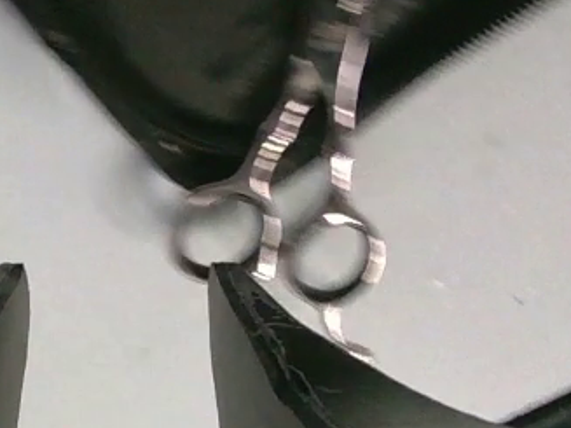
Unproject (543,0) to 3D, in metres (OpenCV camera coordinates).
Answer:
(0.059, -0.050, 0.191)

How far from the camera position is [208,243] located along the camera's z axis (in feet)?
0.645

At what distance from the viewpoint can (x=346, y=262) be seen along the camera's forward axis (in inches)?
8.39

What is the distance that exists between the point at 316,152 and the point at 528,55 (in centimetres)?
5.8

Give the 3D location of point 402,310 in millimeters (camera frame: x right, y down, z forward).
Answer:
(32, 27, 228)

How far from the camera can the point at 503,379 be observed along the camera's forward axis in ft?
0.833

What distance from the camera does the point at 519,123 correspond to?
8.21 inches

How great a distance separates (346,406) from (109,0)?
0.105 m

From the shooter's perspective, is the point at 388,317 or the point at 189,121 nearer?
the point at 189,121

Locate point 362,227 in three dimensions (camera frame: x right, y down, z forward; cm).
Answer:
(1.9, 0.4, 20.8)

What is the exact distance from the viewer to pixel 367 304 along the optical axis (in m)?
0.223

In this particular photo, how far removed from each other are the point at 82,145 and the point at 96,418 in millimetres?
86

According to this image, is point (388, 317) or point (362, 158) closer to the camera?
point (362, 158)

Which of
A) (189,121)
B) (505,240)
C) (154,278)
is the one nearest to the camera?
(189,121)

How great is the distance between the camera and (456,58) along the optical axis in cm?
19.3

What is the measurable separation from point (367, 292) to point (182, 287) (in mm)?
54

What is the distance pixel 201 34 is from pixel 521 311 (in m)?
0.135

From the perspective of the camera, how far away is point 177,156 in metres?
0.178

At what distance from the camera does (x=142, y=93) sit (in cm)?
16.5

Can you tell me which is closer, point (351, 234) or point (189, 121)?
point (189, 121)

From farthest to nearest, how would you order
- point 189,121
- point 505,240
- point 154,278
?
point 505,240, point 154,278, point 189,121

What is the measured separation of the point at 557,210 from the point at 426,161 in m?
0.045

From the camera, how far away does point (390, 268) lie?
0.219 m
